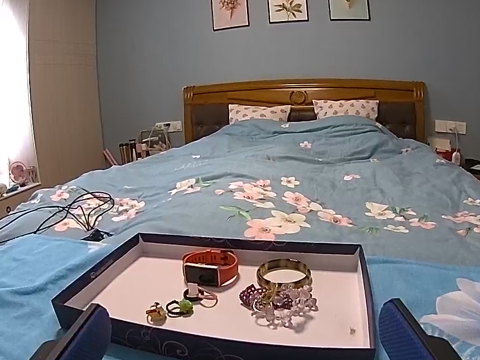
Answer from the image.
Am I right that the orange-strapped smartwatch at (206, 267) is wider than 49 mm?
Answer:
yes
What distance is the orange-strapped smartwatch at (206, 267) from the camera at, in millimeters? Tell me briefly.
Answer:
From the lens, the orange-strapped smartwatch at (206, 267) is about 361 mm away.
